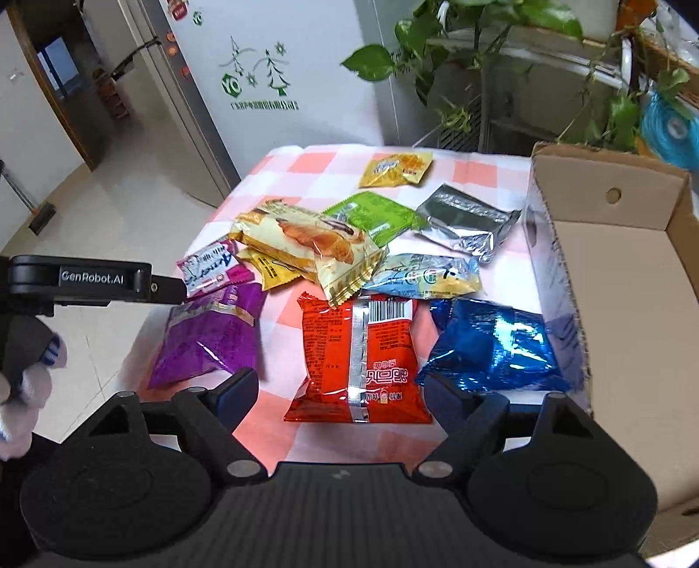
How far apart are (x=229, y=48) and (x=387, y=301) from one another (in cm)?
54.8

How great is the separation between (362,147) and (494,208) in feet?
0.805

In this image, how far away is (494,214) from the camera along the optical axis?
9.85 inches

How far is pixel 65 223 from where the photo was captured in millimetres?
1460

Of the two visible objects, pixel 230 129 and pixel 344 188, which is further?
pixel 230 129

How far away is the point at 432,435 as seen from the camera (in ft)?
0.622

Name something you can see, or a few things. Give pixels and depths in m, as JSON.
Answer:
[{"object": "purple packet", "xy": [209, 336], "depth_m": 0.227}, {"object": "blue packet", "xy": [493, 344], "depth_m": 0.164}, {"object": "open cardboard box", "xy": [620, 279], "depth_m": 0.205}, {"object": "red packet", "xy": [358, 354], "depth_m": 0.206}]

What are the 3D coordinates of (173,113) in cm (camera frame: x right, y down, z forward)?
(-41.3, -46.1, 63.8)

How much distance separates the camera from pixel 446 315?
0.215 meters

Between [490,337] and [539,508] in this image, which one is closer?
[539,508]

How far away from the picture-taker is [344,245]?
0.236m

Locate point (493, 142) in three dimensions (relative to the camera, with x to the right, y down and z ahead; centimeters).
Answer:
(31.3, -31.7, 55.4)

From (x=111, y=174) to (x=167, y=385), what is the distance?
2178 mm

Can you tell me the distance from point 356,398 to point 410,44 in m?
0.355

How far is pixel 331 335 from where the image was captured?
21.8 cm

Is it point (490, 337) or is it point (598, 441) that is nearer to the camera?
point (598, 441)

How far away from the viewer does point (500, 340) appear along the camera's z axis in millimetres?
163

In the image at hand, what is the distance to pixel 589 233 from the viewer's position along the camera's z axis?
23.9 cm
